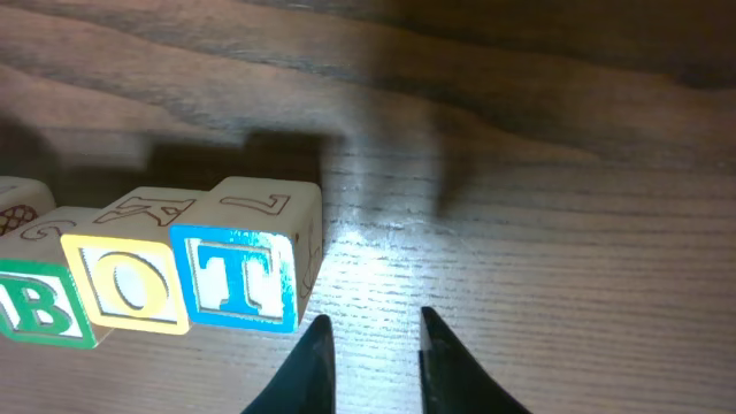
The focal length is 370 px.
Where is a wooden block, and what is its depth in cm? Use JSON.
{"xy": [246, 236], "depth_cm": 8.6}
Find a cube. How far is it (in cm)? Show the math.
Location: (41, 309)
Edges: (54, 211), (54, 344)
Apparent size = 344 - 211 = 133 px
Actual size ≈ 4.0 cm
Depth = focal length · actual size / apparent size = 370 · 4.0 / 133 = 11.1 cm
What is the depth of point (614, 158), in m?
0.098
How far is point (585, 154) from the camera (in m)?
0.098
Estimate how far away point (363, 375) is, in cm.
14.3
